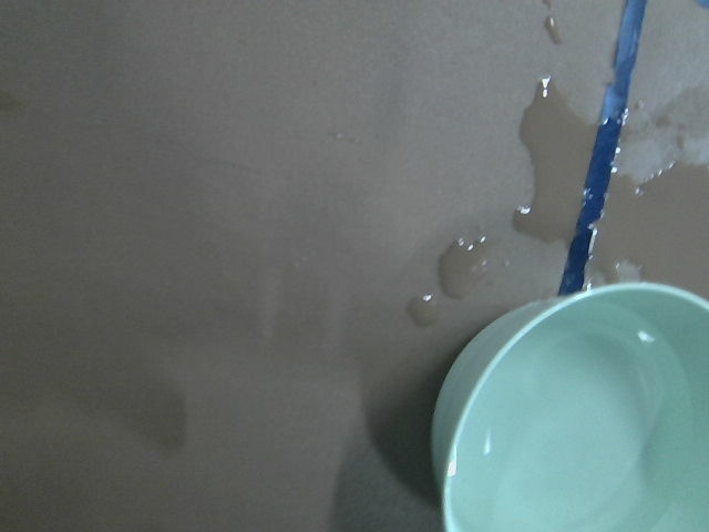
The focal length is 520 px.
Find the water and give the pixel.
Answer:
(576, 433)

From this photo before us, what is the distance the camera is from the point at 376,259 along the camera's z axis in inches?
7.46

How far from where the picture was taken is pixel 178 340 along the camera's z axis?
0.178 m

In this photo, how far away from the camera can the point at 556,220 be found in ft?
0.663

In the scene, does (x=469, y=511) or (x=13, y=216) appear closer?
(x=13, y=216)

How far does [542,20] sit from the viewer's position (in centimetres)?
19.6

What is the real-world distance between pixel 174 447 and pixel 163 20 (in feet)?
0.476

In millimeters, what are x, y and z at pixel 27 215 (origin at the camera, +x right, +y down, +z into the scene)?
(-106, -17, 167)

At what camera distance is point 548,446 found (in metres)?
0.200

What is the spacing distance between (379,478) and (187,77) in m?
0.160

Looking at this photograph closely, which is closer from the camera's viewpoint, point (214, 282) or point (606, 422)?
point (214, 282)

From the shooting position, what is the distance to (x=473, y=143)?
0.636ft

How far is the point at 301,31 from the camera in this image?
0.588 ft

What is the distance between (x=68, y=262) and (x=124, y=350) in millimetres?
35

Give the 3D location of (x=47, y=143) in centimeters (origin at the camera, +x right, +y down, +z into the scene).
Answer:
(-10.0, -4.1, 16.6)

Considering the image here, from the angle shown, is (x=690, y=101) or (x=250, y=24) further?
(x=690, y=101)

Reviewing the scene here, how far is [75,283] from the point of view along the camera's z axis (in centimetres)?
17.1

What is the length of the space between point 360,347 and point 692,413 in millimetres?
129
